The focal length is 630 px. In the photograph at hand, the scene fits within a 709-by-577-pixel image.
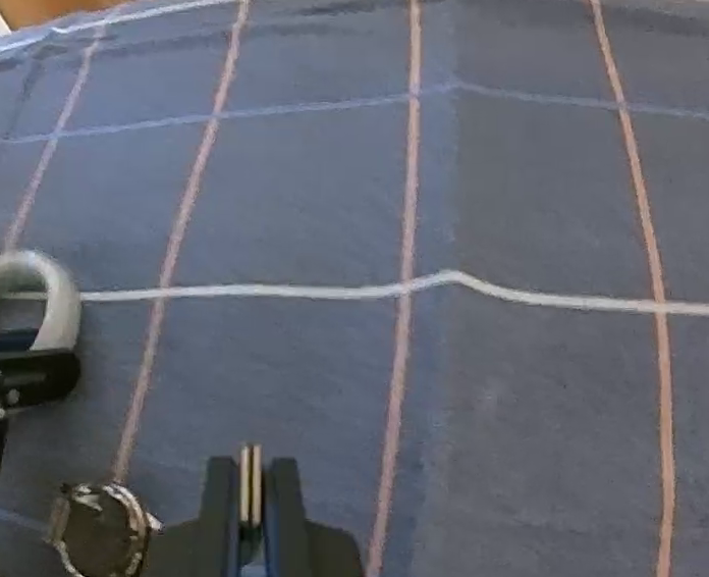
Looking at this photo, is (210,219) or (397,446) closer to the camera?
(397,446)

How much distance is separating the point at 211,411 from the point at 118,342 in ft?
0.16

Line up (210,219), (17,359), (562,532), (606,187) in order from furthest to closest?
(210,219) > (606,187) > (17,359) > (562,532)

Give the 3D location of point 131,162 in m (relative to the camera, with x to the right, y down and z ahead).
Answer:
(-0.097, -0.057, 0.261)

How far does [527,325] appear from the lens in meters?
0.19

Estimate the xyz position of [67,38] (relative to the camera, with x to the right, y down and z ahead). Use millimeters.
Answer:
(-165, -153, 323)

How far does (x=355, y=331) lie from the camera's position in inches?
7.75

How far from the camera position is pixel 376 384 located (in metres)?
0.19

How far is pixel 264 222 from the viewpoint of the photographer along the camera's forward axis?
22.8 cm

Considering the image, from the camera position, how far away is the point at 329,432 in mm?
181

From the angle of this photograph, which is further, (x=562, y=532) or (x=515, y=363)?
(x=515, y=363)

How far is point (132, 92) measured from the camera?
0.29 m

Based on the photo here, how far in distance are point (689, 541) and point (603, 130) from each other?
0.15 m

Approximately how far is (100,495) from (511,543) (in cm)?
12.5

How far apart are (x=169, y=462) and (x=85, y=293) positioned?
0.273 ft

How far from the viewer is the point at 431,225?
214mm

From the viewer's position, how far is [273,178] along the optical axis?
23.9 centimetres
